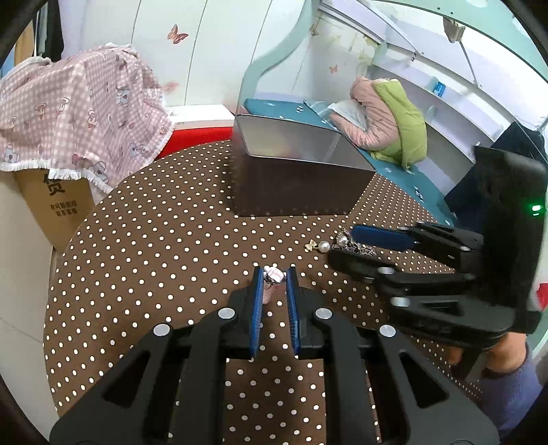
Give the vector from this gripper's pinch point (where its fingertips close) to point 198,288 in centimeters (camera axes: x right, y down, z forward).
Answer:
(-5.6, 1.6, 1.4)

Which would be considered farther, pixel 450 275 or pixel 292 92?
pixel 292 92

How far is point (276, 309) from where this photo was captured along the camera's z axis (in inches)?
5.87

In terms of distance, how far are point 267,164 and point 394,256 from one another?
185 millimetres

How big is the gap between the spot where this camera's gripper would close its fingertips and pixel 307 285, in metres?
0.053

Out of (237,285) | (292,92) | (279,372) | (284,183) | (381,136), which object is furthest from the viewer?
(292,92)

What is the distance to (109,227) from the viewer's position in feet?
0.494

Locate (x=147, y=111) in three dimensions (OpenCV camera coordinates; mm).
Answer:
(-632, -543, 805)

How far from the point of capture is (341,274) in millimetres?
187

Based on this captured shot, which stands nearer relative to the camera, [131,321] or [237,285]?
[131,321]

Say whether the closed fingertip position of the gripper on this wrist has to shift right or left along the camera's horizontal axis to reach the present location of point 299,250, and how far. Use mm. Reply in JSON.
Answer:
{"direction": "right", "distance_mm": 24}

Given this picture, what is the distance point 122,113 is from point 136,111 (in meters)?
0.088

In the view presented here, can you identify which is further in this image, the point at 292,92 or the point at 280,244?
the point at 292,92

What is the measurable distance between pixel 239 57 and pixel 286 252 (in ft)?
4.631

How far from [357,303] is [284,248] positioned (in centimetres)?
8.5

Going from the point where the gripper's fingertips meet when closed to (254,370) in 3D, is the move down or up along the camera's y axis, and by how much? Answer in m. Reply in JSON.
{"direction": "down", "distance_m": 0.065}

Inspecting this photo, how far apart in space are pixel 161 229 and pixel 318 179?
150mm

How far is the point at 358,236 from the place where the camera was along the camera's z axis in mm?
182

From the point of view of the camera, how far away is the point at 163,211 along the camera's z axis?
0.596 feet

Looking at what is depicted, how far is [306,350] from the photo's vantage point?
0.065 metres

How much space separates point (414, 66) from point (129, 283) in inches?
83.17

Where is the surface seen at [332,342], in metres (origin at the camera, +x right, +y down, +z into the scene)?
(0.020, 0.042, 0.062)

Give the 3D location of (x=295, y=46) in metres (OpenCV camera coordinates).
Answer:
(0.153, -1.220, 1.099)

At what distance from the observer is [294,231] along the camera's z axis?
20.8 centimetres

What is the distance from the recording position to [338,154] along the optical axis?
0.266 m

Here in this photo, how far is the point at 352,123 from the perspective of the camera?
4.059ft

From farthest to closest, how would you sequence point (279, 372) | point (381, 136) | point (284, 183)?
1. point (381, 136)
2. point (284, 183)
3. point (279, 372)
